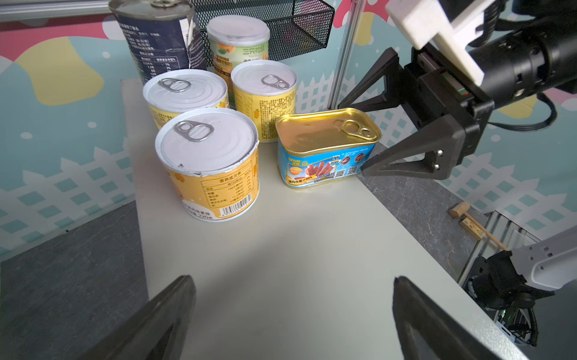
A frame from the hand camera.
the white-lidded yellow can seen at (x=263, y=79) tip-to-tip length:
4 inches.
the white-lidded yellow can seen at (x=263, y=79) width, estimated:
3 inches.
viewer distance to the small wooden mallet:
25 inches.
